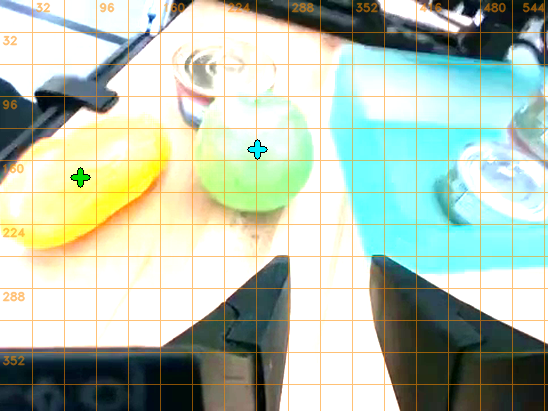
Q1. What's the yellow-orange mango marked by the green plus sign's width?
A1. The yellow-orange mango marked by the green plus sign: about 5.6 centimetres.

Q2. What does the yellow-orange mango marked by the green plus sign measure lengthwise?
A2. Maybe 10.6 centimetres.

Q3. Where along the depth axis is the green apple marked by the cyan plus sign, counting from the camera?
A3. Approximately 22.2 centimetres.

